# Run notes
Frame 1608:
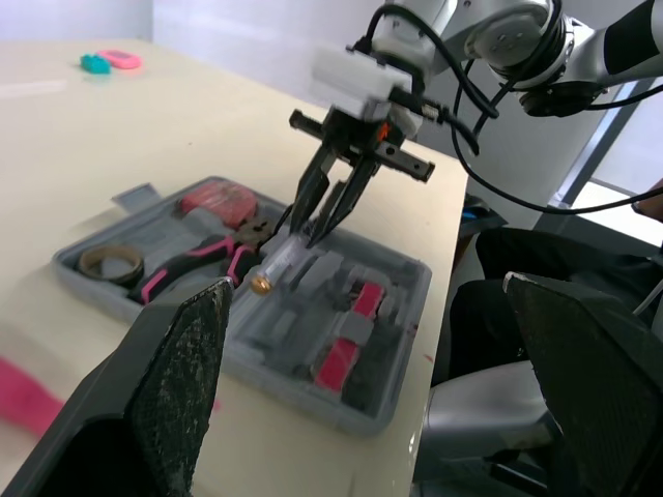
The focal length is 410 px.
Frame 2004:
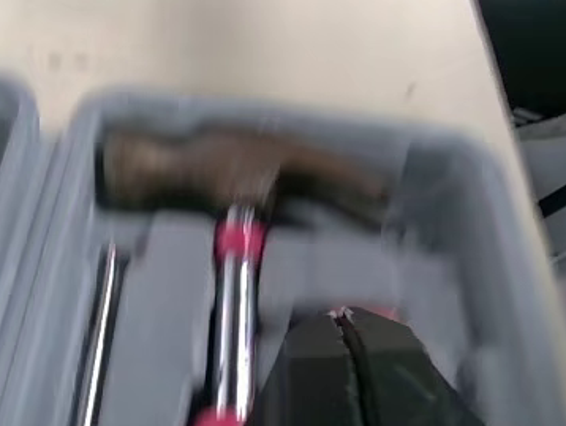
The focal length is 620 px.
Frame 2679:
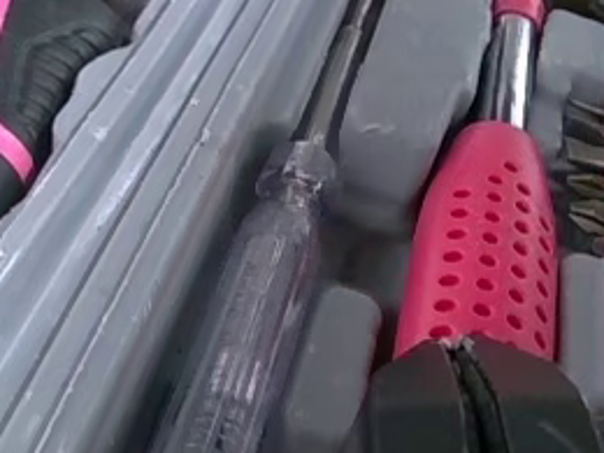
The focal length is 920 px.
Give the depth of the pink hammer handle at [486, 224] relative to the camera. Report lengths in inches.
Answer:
roughly 4.9 in
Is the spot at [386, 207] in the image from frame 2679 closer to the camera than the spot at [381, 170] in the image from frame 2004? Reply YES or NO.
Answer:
YES
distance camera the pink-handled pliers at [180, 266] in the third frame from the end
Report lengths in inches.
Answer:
roughly 11.5 in
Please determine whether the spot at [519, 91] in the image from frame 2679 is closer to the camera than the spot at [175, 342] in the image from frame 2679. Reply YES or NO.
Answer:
NO
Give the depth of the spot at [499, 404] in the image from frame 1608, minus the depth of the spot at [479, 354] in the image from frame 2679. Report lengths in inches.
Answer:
12.2 in
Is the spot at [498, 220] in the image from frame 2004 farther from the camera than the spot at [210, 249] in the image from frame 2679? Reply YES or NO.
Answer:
YES
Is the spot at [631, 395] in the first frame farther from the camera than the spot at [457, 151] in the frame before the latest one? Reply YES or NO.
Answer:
NO
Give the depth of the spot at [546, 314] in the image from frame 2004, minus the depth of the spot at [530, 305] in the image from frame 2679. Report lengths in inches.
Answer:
1.1 in
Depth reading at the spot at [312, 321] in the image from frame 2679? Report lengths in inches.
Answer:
roughly 4.6 in
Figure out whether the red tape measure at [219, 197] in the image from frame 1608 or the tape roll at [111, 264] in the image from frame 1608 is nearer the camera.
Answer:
the tape roll
